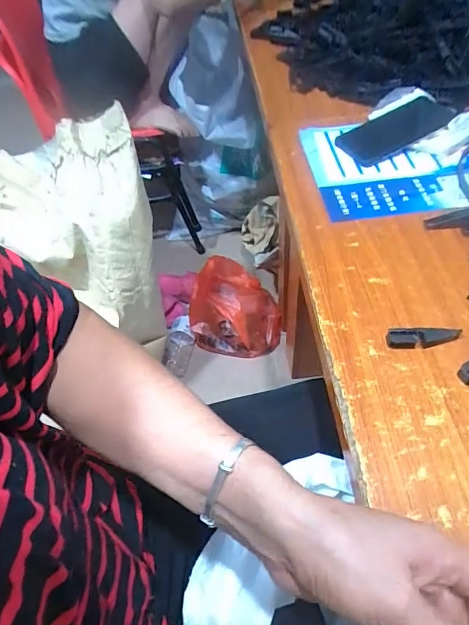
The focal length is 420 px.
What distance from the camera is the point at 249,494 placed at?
0.238m

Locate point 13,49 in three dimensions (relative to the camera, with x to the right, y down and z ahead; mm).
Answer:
(-481, -572, 921)

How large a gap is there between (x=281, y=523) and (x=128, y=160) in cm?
65.4

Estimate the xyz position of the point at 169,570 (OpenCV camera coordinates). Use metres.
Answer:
(-0.062, 0.243, 0.398)

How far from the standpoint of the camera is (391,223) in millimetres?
509

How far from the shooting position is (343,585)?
0.211 meters

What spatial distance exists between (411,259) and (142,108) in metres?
0.816

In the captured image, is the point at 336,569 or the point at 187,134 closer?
the point at 336,569

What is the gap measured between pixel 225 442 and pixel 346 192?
1.314ft

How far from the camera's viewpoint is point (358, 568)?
21.2 cm

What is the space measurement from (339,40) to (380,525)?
826 millimetres

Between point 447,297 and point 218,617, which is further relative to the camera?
point 447,297

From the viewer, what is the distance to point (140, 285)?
2.590 ft

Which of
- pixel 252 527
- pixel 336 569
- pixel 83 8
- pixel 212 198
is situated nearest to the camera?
pixel 336 569

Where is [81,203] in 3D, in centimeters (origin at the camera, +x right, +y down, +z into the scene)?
(-26.8, -19.1, 74.4)

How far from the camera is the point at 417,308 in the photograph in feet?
1.396

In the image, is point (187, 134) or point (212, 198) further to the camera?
point (212, 198)

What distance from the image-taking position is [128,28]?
1.021m

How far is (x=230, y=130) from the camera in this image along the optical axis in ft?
3.093

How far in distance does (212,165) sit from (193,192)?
6.79 inches

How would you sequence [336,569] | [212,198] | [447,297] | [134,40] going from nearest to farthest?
[336,569], [447,297], [134,40], [212,198]

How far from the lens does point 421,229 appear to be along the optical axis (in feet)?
1.645

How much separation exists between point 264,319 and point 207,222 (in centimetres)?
43.5
